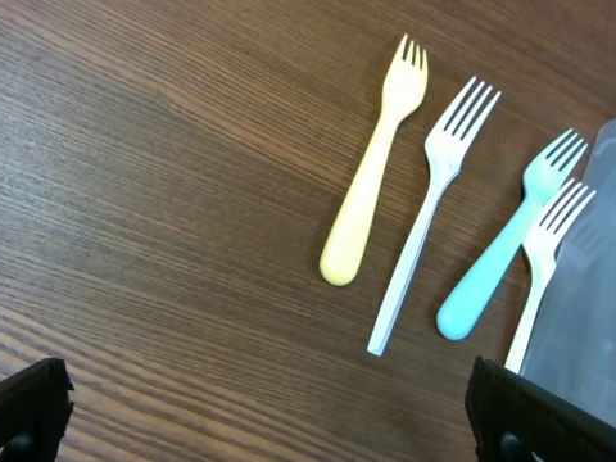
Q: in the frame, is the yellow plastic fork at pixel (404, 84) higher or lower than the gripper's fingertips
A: Higher
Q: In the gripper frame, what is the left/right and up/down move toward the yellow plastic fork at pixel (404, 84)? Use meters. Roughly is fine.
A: Right by 0.08 meters and up by 0.04 meters
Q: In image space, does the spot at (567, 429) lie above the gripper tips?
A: No
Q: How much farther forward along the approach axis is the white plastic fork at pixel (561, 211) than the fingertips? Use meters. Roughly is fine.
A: 0.18 meters
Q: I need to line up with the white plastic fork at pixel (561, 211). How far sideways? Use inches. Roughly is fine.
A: Right by 7 inches
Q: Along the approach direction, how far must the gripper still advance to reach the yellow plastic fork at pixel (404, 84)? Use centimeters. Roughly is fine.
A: 19 centimeters
